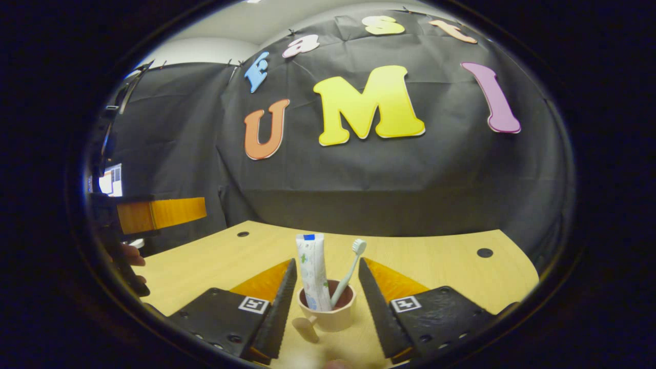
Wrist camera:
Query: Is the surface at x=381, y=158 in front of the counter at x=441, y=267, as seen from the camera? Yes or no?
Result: no
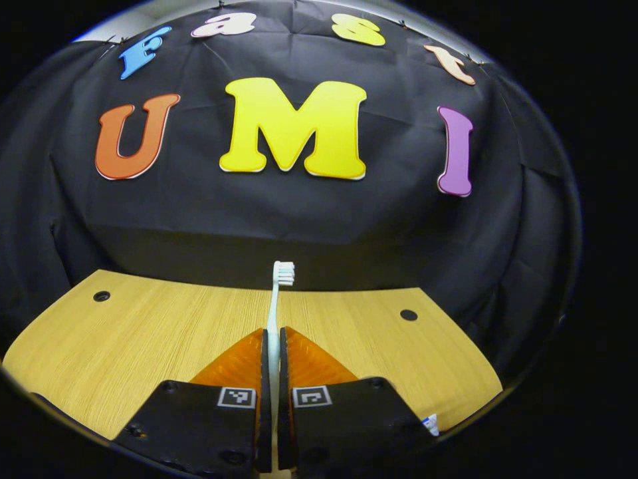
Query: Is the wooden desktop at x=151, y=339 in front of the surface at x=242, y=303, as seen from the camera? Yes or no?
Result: yes
